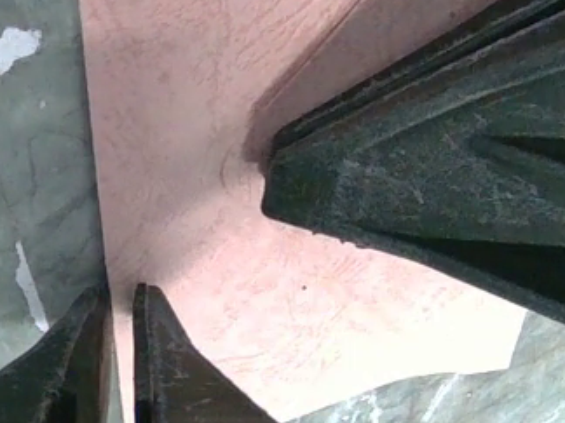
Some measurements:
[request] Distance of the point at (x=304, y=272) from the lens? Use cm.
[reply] 16.9cm.
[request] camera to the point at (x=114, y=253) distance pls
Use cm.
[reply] 14.2cm.
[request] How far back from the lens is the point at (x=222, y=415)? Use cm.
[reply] 8.3cm.
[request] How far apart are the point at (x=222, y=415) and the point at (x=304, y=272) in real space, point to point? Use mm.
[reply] 88mm.
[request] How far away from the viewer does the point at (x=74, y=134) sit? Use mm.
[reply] 124mm.
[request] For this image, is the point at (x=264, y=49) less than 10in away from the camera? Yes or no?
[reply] Yes.
